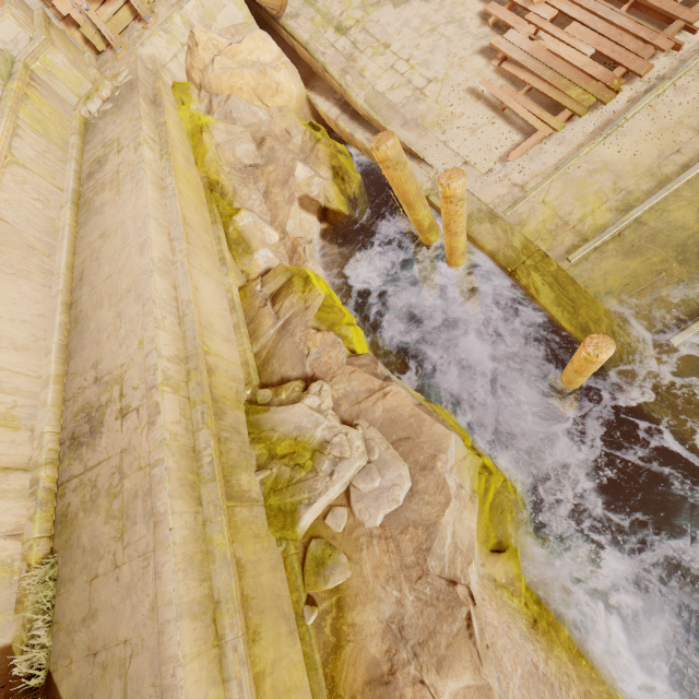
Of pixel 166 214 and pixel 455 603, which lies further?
pixel 166 214

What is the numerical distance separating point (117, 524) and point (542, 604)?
466cm

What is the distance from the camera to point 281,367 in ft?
17.2

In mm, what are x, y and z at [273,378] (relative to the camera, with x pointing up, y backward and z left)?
(-432, -5215, 1133)

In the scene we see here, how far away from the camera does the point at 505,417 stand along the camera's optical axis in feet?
19.1

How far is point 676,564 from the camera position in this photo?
443cm

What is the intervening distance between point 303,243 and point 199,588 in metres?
5.94

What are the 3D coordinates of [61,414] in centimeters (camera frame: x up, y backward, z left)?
(-81, -433, 357)

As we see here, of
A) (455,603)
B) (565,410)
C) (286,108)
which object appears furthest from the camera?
(286,108)

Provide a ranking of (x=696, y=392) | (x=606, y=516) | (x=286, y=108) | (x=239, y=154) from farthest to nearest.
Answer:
(x=286, y=108) → (x=239, y=154) → (x=606, y=516) → (x=696, y=392)

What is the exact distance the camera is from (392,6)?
7.79 metres

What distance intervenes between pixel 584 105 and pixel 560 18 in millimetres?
2250

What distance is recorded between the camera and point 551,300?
16.9 ft

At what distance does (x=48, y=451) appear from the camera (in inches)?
157

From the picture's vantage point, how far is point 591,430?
208 inches

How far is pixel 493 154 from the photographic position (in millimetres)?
6246

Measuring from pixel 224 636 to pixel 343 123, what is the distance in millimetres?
9179

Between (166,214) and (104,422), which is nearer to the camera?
(104,422)

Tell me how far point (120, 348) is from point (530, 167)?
6860mm

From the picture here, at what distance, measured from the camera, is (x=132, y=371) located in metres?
4.09

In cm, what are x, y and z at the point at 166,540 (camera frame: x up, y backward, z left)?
(-167, -307, 161)

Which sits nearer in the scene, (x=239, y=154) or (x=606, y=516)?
(x=606, y=516)

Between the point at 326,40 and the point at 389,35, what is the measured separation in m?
1.53
